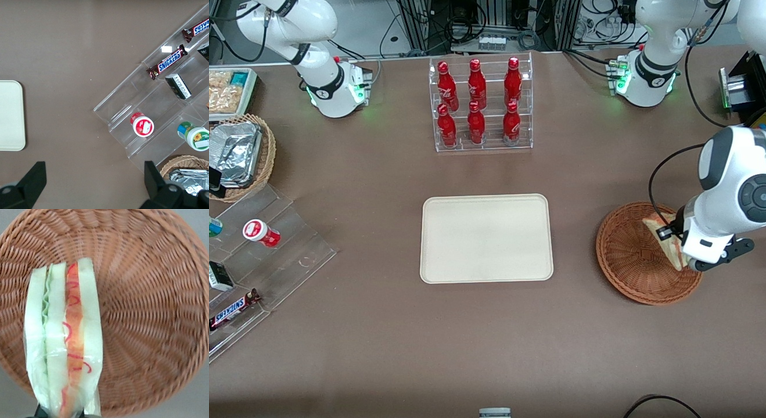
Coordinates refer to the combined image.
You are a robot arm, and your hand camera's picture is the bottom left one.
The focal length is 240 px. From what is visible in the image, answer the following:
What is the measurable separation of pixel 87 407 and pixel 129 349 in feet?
0.732

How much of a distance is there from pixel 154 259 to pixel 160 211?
0.066 m

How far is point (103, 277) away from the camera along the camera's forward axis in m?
0.316

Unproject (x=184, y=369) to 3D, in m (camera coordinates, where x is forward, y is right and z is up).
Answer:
(0.300, 0.099, -0.071)

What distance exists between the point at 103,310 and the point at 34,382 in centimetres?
20.8

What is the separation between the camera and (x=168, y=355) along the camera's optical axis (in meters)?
0.328

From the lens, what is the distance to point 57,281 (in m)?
0.168

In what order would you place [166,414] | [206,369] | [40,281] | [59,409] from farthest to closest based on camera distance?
[166,414], [206,369], [40,281], [59,409]

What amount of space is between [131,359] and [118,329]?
5.0 centimetres

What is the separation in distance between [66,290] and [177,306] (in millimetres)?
200

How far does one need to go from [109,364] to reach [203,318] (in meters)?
0.144

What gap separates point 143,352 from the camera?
342mm

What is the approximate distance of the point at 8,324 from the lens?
1.060ft

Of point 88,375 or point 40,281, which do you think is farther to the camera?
point 40,281

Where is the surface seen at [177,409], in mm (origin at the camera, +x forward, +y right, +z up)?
(381, 117, -154)

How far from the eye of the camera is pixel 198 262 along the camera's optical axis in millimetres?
262

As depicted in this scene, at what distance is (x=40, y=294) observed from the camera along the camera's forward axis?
0.164 metres

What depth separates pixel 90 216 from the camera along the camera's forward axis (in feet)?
0.924

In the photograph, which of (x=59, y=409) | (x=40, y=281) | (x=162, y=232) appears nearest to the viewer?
(x=59, y=409)

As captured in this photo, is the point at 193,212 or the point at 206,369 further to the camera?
the point at 206,369

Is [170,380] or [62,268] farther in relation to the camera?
[170,380]

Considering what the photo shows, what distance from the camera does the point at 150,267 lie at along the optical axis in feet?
1.018

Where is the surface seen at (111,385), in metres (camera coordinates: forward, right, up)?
(0.349, 0.010, -0.108)
